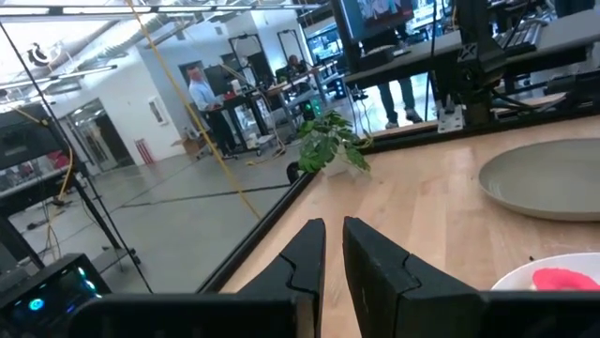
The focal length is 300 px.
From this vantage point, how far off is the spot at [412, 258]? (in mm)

72 millimetres

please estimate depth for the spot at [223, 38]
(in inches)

210.9 inches

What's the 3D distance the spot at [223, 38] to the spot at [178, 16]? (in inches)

31.3 inches

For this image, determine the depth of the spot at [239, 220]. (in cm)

284.3 centimetres

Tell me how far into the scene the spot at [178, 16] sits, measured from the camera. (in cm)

510.2 centimetres

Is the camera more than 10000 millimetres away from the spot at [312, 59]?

Nope

